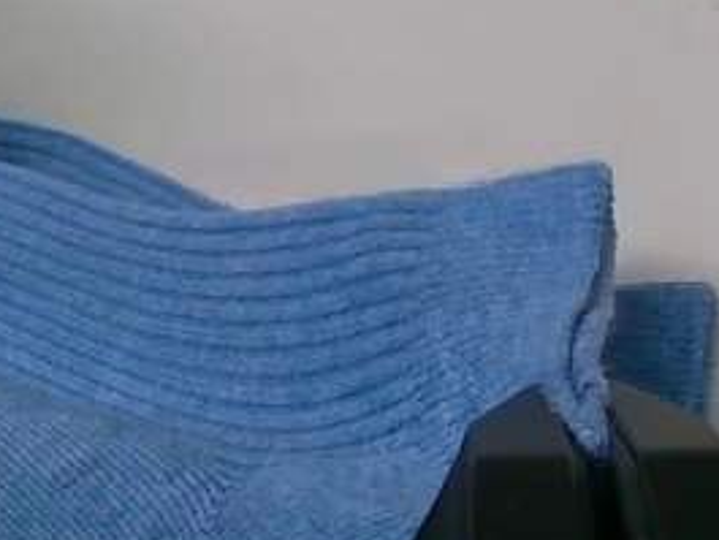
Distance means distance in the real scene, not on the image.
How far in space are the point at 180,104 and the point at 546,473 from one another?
0.536 feet

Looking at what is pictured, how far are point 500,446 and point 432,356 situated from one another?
4.6 cm

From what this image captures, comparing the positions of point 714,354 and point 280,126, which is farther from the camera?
point 280,126

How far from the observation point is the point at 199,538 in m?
0.12

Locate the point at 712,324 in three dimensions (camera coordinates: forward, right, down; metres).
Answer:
(0.140, 0.048, 0.007)

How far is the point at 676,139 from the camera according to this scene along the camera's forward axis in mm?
164

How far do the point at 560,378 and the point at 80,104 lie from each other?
0.554 feet

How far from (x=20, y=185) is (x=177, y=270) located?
45 mm

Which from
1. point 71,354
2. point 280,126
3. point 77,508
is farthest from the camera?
point 280,126

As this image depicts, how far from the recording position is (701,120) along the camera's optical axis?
164mm

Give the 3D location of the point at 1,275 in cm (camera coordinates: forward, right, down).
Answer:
(17.8, -5.7, 0.1)

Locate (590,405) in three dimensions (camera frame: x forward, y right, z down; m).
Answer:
(0.087, 0.019, 0.011)

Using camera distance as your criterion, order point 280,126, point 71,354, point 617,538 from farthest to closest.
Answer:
point 280,126, point 71,354, point 617,538

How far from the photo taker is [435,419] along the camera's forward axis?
0.393 feet

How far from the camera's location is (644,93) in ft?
0.56

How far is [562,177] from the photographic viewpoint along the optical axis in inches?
4.82

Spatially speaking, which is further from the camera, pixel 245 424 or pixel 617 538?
pixel 245 424

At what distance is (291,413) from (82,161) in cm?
10.5

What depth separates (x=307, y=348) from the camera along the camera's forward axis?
13.4cm

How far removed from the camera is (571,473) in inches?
2.86

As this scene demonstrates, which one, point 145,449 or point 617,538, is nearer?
point 617,538

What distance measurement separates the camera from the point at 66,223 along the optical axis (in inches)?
6.77
